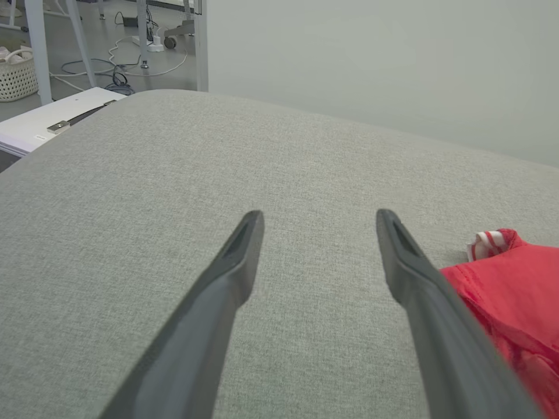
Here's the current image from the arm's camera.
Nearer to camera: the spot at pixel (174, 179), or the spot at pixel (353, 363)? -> The spot at pixel (353, 363).
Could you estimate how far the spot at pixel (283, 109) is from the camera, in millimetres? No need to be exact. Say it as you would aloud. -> Four hundred seventy-two millimetres.
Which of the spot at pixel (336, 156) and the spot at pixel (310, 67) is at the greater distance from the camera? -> The spot at pixel (310, 67).
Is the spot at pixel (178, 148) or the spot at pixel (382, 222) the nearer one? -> The spot at pixel (382, 222).
